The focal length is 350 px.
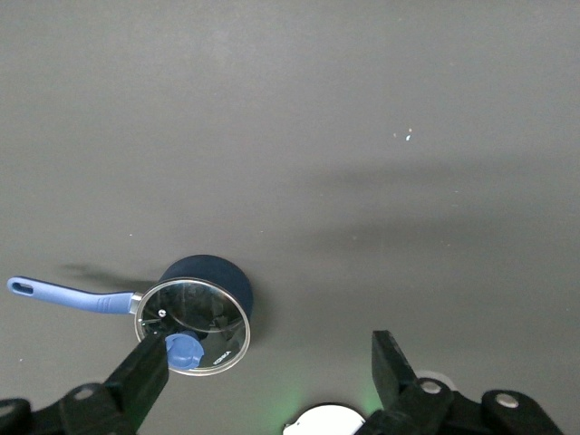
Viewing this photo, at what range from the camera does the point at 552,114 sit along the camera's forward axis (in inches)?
18.57

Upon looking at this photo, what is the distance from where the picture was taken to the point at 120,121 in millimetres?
493

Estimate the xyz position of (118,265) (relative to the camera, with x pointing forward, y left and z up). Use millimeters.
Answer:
(578, 289, -74)

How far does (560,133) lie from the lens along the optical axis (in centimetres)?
48.0

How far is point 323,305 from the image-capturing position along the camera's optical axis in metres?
0.59

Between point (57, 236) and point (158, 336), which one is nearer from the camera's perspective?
point (158, 336)

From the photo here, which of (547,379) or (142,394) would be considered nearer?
(142,394)

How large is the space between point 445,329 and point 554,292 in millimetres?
182

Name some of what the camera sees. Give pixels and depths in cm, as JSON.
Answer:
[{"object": "blue saucepan", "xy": [218, 272], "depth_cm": 53.3}, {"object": "long blue handle", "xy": [63, 295], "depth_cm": 49.4}]

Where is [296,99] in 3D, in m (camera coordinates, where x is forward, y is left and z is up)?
(0.475, -0.005, 0.166)

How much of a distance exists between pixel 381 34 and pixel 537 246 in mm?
397

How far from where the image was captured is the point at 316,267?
0.57 meters

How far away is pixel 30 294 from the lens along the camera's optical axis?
0.49 meters

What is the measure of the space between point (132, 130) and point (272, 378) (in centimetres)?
48.9

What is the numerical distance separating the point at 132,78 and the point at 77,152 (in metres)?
0.14

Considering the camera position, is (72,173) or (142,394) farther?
(72,173)

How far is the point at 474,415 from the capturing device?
100 millimetres

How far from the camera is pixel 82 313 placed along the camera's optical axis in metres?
0.61
